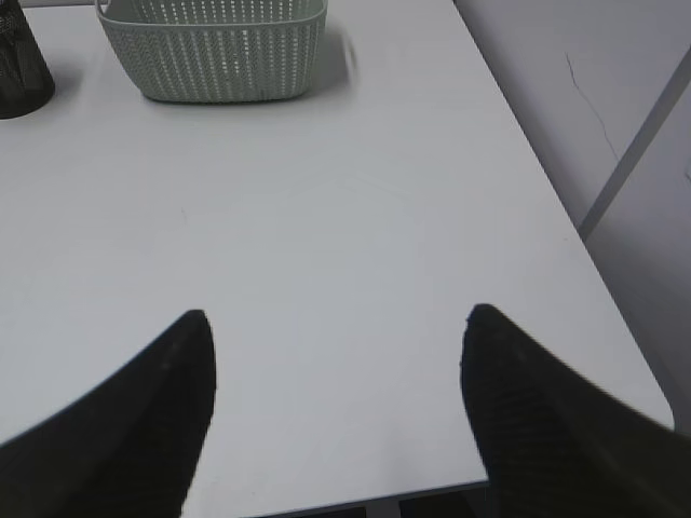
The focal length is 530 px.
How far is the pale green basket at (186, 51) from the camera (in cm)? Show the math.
Real size ≈ 17.5 cm
Edge pixels: (114, 51), (317, 51)
Apparent size = 317 - 114 = 203 px
Distance from the camera = focal length · real size / apparent size = 530 · 17.5 / 203 = 45.7 cm
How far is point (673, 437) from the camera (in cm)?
7.2
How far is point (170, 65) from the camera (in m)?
0.47
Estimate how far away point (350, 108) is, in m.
0.51
